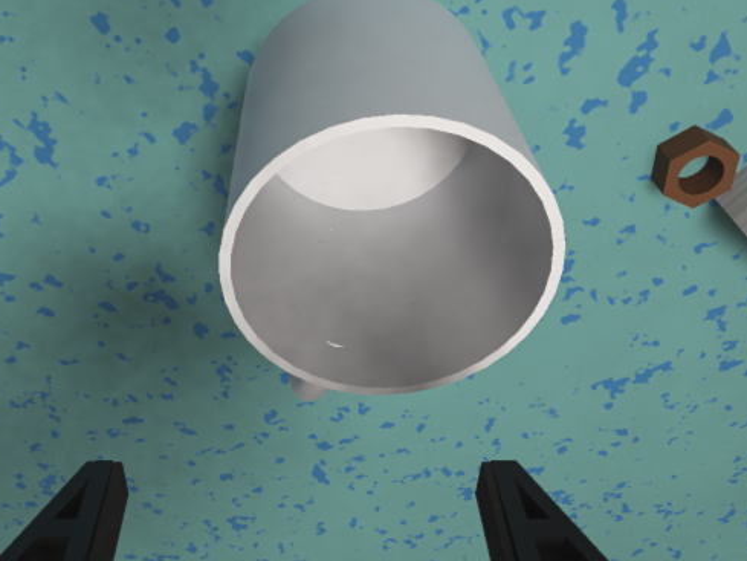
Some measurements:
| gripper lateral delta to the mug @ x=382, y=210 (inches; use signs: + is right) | 1.3 |
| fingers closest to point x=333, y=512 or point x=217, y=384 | point x=217, y=384 |
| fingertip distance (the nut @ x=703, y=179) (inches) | 9.0 |
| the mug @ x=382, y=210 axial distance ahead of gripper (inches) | 6.6 |
